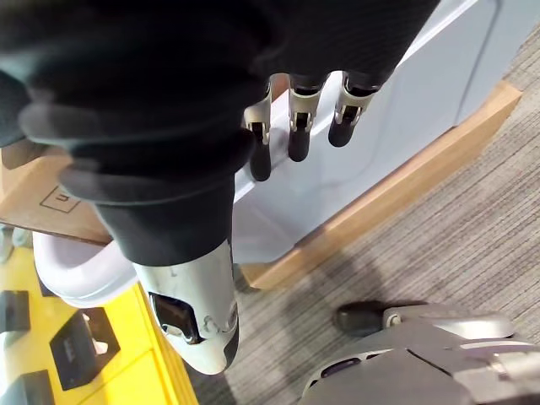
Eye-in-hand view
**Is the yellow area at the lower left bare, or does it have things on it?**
It has dark things on it

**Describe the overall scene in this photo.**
A black robotic hand with silver, dark-tipped fingers reaches over a pale blue-grey plastic bin beside a strip of wood. Brown cardboard and a yellow surface with dark pieces are on the left. Below are a striped grey carpet and grey robot-like parts.

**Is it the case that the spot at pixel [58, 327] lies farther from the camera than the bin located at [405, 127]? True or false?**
True

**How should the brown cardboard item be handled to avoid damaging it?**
Grip it gently without crushing it

